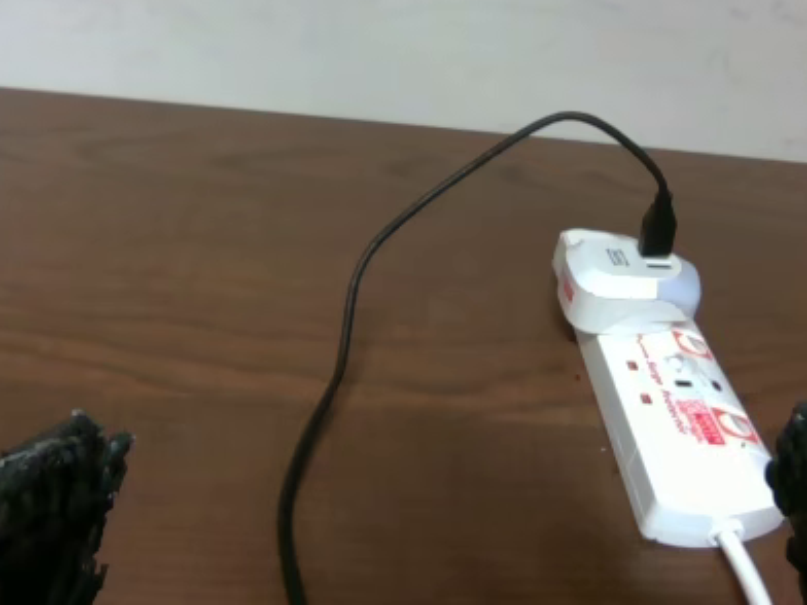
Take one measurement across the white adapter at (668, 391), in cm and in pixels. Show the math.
Physical span ~ 16.2 cm
Endpoints: (614, 233), (727, 560)
Span in pixels = sqrt((727 - 614)**2 + (560 - 233)**2) = 346 px
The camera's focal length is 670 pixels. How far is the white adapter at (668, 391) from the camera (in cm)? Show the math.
Distance from the camera = focal length * physical span / span in pixels = 670 * 16.2 / 346 = 31.4 cm
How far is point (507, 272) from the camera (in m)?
0.431
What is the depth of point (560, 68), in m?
0.586
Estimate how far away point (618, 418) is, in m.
0.311
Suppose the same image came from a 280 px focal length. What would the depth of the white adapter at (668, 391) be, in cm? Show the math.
Distance from the camera = focal length * physical span / span in pixels = 280 * 16.2 / 346 = 13.1 cm
